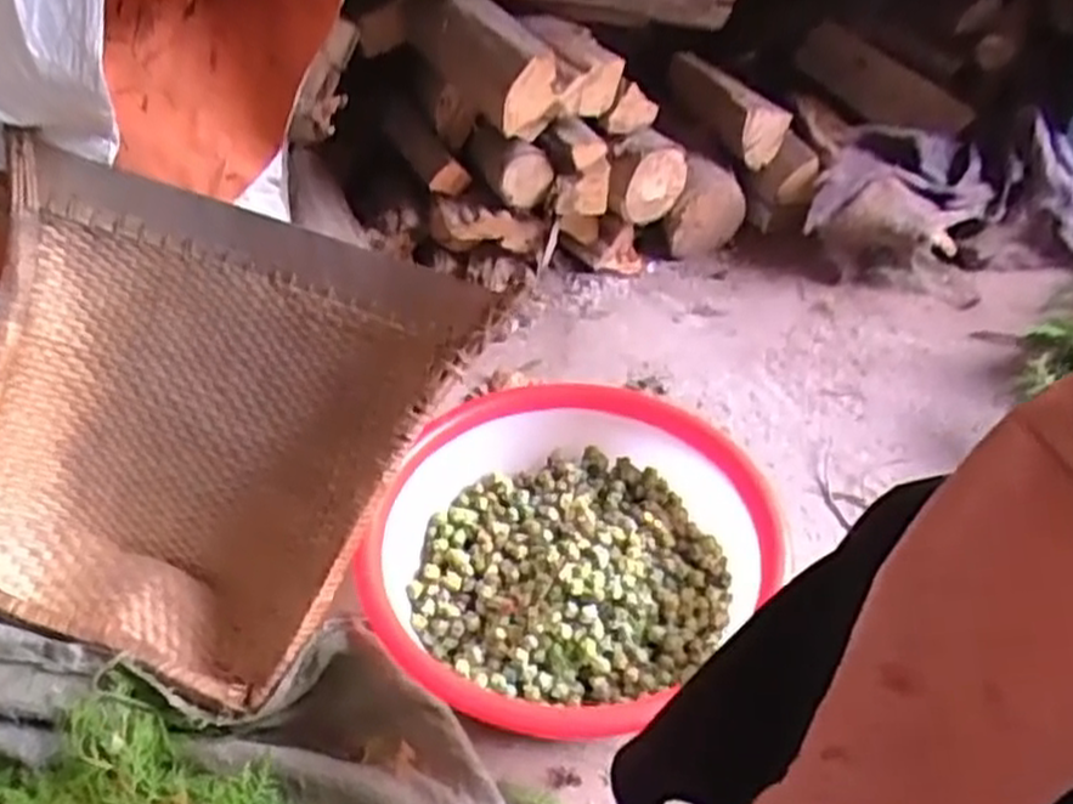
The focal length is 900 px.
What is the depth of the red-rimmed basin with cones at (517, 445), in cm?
81.7
